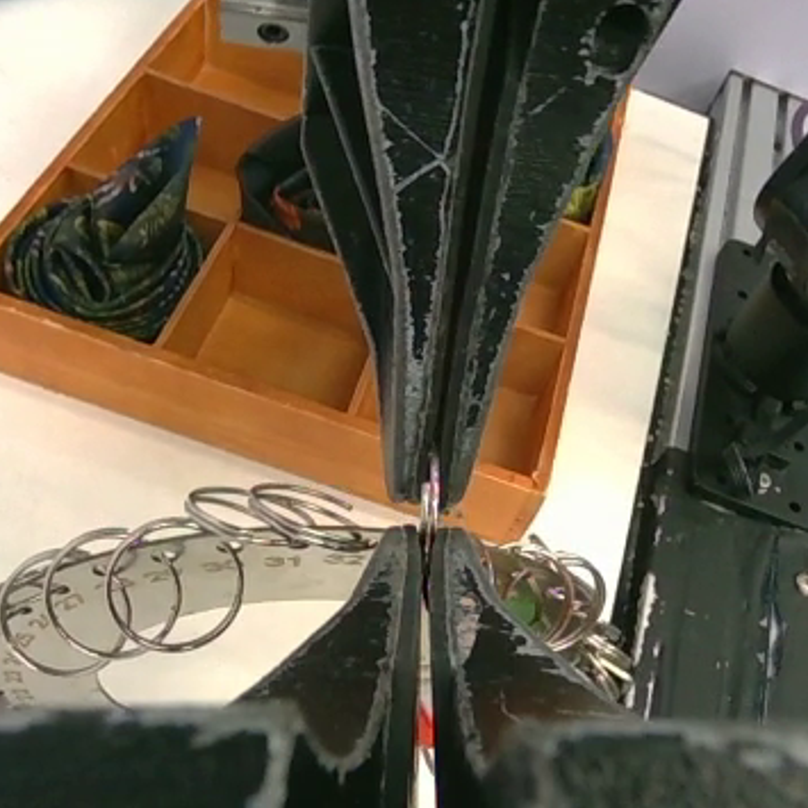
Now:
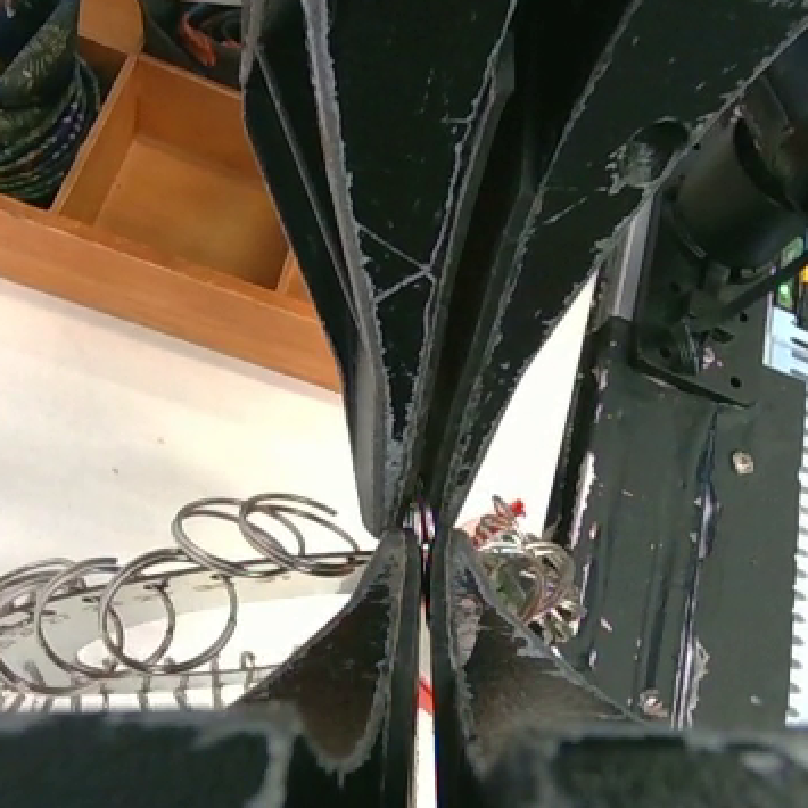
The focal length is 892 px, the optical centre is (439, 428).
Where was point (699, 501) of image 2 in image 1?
[765, 622]
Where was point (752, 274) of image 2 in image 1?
[804, 406]
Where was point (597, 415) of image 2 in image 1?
[656, 538]
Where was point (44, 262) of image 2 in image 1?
[146, 393]
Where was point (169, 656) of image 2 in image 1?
hidden
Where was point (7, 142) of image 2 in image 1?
[123, 290]
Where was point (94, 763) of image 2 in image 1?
on the gripper
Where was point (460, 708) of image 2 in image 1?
on the gripper
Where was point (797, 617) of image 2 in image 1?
out of view
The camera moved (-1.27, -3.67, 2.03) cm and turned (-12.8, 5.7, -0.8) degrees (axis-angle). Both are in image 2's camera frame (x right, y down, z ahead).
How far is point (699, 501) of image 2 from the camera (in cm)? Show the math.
Match in image 1: (765, 622)
Lens distortion: small
Corrected for the turn = (765, 622) rotated by (12.8, -5.7, 0.8) degrees = (660, 421)
Disparity in y = 421 − 501 = -80 px
Pixels from centre = 421 − 428 = -7 px
Depth = (focal length × move down − pixels from centre × move ahead) ÷ disparity = (892 × (-3.67) − (-7) × 2.03) ÷ (-80) = (-3273.64 − (-14.21)) ÷ (-80) = -3259.43 ÷ (-80) = 40.7 cm
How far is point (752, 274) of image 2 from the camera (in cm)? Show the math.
Match in image 1: (804, 406)
Lens distortion: small
Corrected for the turn = (804, 406) rotated by (12.8, -5.7, 0.8) degrees = (715, 211)
Disparity in y = 211 − 274 = -63 px
Pixels from centre = 211 − 428 = -217 px
Depth = (focal length × move down − pixels from centre × move ahead) ÷ disparity = (892 × (-3.67) − (-217) × 2.03) ÷ (-63) = (-3273.64 − (-440.51)) ÷ (-63) = -2833.13 ÷ (-63) = 45.0 cm
